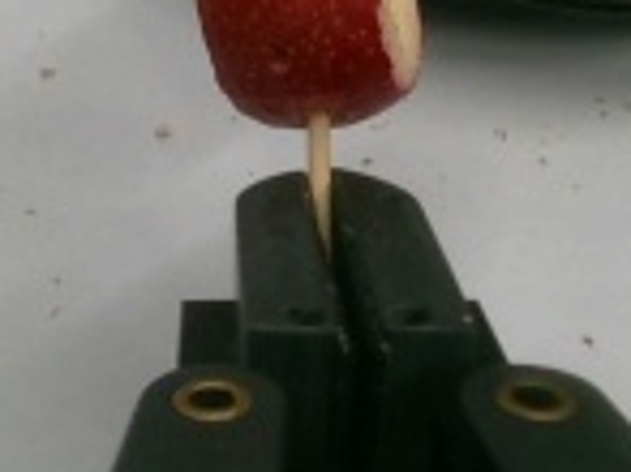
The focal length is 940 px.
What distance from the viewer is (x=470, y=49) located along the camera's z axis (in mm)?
188

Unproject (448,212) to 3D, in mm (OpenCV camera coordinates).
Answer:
(22, -4, 164)

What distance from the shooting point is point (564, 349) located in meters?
0.153

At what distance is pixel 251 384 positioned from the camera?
7.4 cm

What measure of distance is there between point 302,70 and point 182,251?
6.4 centimetres

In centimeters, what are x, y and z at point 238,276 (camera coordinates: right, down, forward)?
(-0.7, 0.4, 8.6)

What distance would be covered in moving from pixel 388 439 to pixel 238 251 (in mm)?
23

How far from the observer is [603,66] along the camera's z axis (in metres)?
0.194

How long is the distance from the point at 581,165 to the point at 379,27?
101 mm

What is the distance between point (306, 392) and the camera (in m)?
0.079

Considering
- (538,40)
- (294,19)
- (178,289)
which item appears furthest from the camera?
(538,40)

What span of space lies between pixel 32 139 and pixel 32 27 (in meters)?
0.027

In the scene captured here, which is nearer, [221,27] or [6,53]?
[221,27]

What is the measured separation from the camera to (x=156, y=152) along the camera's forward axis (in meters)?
0.157

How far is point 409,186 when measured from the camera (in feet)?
0.541

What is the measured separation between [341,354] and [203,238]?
0.074 metres

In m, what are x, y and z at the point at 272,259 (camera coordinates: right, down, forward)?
(-0.004, 0.002, 0.088)

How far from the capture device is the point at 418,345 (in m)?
0.077

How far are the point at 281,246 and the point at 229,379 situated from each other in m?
0.019

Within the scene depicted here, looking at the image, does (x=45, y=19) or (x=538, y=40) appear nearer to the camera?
(x=45, y=19)

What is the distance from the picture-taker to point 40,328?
0.135 m

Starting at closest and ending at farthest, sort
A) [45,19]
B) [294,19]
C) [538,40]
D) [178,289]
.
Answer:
[294,19] → [178,289] → [45,19] → [538,40]
